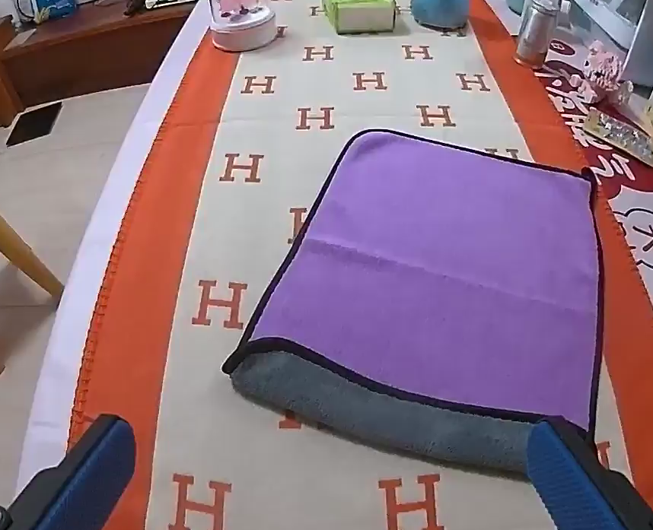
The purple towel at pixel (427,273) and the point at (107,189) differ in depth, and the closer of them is the purple towel at pixel (427,273).
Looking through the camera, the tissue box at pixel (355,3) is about 65.0 centimeters away.
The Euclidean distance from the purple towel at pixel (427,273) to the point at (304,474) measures 20.0 centimeters.
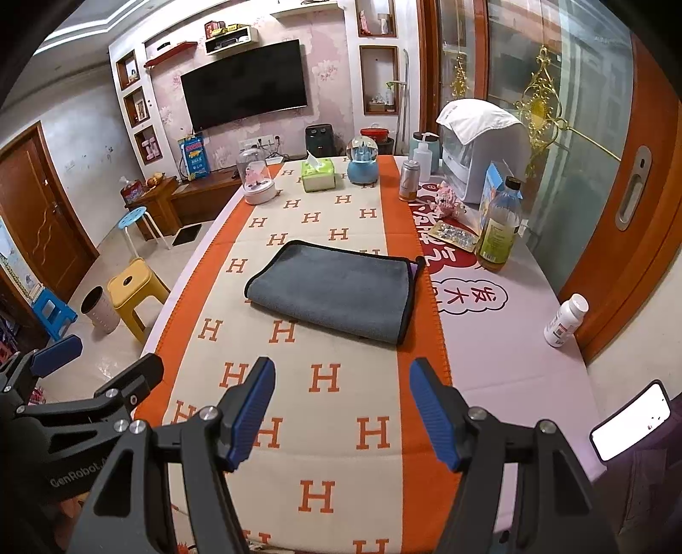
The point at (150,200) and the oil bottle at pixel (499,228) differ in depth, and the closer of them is the oil bottle at pixel (499,228).
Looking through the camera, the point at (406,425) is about 31.2 centimeters away.
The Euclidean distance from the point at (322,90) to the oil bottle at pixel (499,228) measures 200.7 centimeters.
